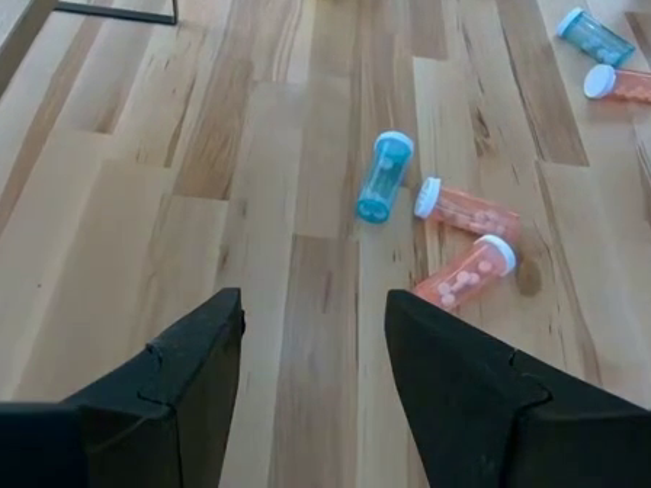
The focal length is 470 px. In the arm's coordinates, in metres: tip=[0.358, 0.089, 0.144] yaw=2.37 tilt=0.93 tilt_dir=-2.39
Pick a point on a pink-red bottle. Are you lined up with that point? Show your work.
Pink-red bottle: at (632, 86)
Spot straight below the gripper: (280, 436)
Error right in the image ~ 0.294 m
Error up in the image ~ 0.268 m
Image right, in the arm's axes = (cos(yaw), sin(yaw)) = (cos(2.37), sin(2.37)) = (-0.717, 0.697)
Image up, in the arm's axes = (-sin(yaw), cos(yaw)) = (-0.697, -0.717)
Move = error right * image right + error up * image up = 0.294 * (-0.717, 0.697) + 0.268 * (-0.697, -0.717) = (-0.398, 0.013) m
New position = tip + move = (0.358, 0.089) + (-0.398, 0.013) = (-0.040, 0.102) m
Length of the move = sqrt((-0.398)**2 + 0.013**2) = 0.398 m
Lined up (within 0.02 m)? 0.398 >= 0.02, so no
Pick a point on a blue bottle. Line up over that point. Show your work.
Blue bottle: at (394, 147)
Spot straight below the gripper: (280, 436)
Error right in the image ~ 0.077 m
Error up in the image ~ 0.179 m
Image right, in the arm's axes = (cos(yaw), sin(yaw)) = (cos(2.37), sin(2.37)) = (-0.717, 0.697)
Image up, in the arm's axes = (-sin(yaw), cos(yaw)) = (-0.697, -0.717)
Move = error right * image right + error up * image up = 0.077 * (-0.717, 0.697) + 0.179 * (-0.697, -0.717) = (-0.180, -0.075) m
New position = tip + move = (0.358, 0.089) + (-0.180, -0.075) = (0.178, 0.014) m
Length of the move = sqrt((-0.180)**2 + (-0.075)**2) = 0.195 m
Lined up before moving (within 0.02 m)? 0.195 >= 0.02, so no
